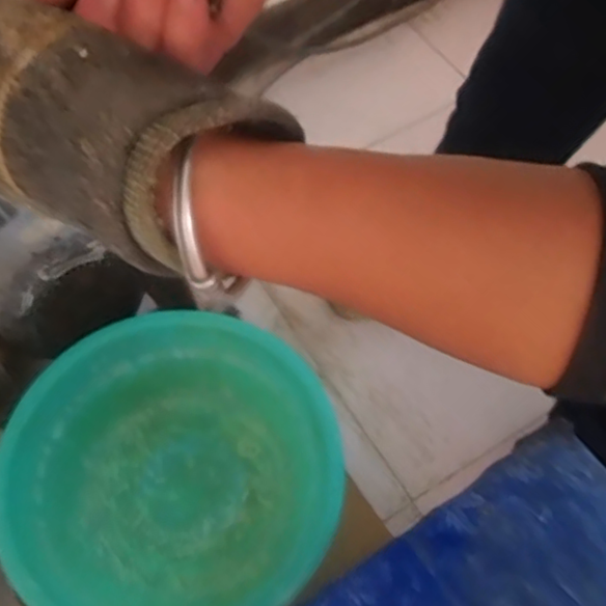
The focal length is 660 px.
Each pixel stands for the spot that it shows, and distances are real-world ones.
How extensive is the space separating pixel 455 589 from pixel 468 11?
147.1 cm

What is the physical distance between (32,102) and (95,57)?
0.025 metres

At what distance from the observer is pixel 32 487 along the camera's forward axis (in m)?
0.854

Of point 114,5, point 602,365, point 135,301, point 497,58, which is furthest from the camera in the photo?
point 135,301

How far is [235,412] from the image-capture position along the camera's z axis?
101.2 cm

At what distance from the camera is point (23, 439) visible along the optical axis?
84.5 cm

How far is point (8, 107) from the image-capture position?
21.8 cm

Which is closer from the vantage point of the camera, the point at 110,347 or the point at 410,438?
the point at 110,347

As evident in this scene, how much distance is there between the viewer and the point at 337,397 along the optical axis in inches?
41.73

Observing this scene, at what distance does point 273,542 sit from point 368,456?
0.681 ft

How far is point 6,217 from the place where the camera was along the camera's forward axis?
33.89 inches

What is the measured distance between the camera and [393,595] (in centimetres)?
50.0

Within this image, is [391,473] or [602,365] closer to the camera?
[602,365]

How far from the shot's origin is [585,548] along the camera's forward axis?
51.4 cm

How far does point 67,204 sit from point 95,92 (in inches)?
1.54

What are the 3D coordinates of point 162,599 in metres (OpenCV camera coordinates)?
(-0.190, 0.401, 0.875)

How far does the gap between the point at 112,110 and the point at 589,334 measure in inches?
6.57

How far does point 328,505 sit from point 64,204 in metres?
0.649

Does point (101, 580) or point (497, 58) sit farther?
point (101, 580)

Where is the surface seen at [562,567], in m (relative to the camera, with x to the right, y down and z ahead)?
(0.202, 0.205, 0.507)

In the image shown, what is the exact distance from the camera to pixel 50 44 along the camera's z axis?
217 millimetres

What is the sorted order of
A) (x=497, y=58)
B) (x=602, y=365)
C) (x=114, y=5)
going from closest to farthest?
(x=602, y=365) < (x=114, y=5) < (x=497, y=58)

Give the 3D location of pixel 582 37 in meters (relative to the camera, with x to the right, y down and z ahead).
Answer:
(0.257, -0.243, 0.622)
